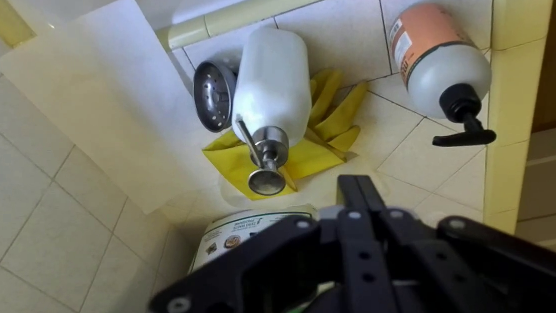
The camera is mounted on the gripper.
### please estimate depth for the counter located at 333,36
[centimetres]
About 40.5 centimetres.

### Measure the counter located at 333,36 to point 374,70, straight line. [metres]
Roughly 0.066 metres.

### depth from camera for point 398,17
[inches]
14.8 inches from the camera.

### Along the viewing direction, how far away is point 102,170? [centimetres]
Point 102,170 sits about 50.7 centimetres away.

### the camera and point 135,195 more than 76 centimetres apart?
No

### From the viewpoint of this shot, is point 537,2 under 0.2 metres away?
No

